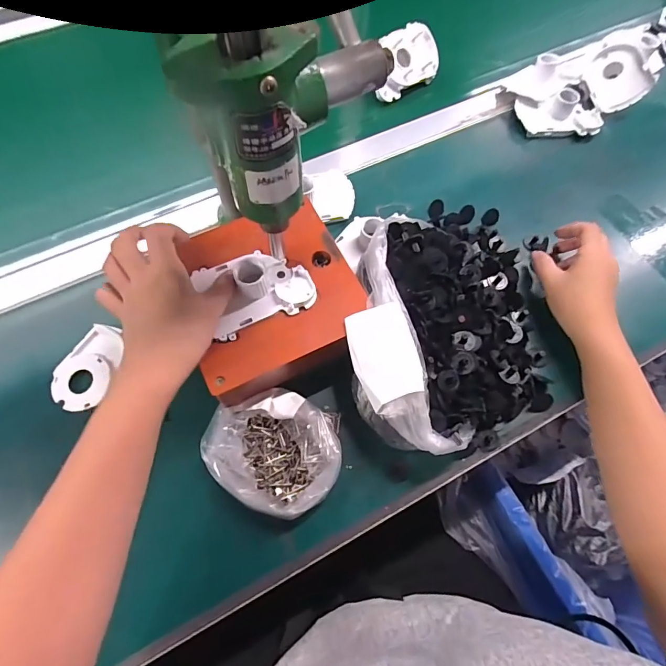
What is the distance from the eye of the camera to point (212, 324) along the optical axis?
12.44 inches

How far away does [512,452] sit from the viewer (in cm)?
73.8

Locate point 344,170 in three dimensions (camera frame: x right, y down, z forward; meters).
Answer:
(0.013, -0.193, 0.494)

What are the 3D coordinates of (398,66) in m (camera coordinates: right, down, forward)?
(0.083, -0.338, 0.528)

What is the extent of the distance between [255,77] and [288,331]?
19.9cm

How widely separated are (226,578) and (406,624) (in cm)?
14.5

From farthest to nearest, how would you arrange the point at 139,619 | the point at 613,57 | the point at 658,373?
the point at 658,373 > the point at 613,57 > the point at 139,619

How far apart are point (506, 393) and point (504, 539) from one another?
252 millimetres

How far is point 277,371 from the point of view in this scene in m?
0.38

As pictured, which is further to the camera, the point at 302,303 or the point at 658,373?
the point at 658,373

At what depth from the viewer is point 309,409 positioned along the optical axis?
36.5cm

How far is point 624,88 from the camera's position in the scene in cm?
52.3

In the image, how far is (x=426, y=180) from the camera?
0.53 m

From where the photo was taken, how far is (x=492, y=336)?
381mm

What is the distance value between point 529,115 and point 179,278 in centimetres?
48.5

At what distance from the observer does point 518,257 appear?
1.519 ft

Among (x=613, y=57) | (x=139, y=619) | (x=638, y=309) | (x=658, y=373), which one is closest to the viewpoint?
(x=139, y=619)

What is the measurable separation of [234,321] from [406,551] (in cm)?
35.9

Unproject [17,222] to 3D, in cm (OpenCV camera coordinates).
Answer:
(-55.3, -19.4, 73.0)

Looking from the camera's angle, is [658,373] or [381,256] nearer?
[381,256]

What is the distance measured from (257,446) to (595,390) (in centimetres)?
31.1

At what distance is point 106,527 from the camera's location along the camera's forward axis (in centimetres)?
25.4
